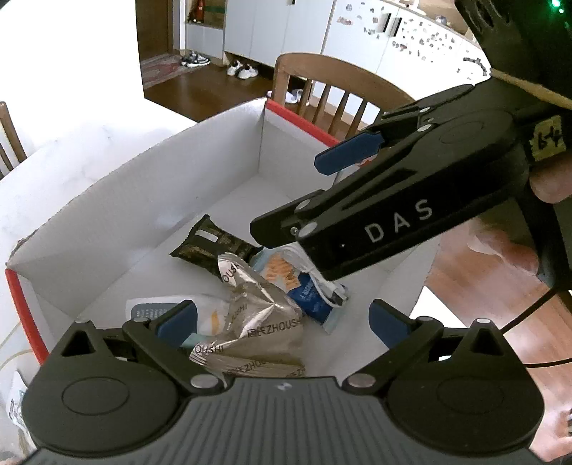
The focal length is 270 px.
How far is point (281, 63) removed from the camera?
594 millimetres

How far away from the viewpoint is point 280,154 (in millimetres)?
272

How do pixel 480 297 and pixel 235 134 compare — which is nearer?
pixel 235 134

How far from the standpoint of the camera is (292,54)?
57.5cm

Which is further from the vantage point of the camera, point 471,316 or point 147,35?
point 147,35

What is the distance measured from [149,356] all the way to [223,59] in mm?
2726

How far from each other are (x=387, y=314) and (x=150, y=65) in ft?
9.904

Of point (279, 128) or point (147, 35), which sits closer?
point (279, 128)

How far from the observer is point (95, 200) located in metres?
0.154

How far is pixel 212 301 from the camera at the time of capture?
20.8 centimetres

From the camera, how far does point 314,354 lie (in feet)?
0.718

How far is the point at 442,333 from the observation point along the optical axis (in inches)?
3.09

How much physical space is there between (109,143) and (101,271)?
0.246 meters

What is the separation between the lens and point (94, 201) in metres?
0.154

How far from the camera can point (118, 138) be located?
335mm

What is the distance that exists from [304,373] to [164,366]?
0.176 m

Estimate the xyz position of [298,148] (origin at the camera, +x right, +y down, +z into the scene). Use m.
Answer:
(0.011, -0.085, 0.251)

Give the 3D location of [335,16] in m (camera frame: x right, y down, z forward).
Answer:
(0.318, -1.442, 1.278)

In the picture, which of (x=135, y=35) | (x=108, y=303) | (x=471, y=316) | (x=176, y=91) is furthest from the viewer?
(x=176, y=91)

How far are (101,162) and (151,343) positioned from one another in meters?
0.353

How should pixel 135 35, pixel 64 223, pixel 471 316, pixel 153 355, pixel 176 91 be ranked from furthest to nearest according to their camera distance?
pixel 176 91 > pixel 471 316 > pixel 135 35 > pixel 64 223 > pixel 153 355

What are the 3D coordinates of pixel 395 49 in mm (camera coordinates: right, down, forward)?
(662, -1139, 1218)

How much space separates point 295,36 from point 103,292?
2.044 metres
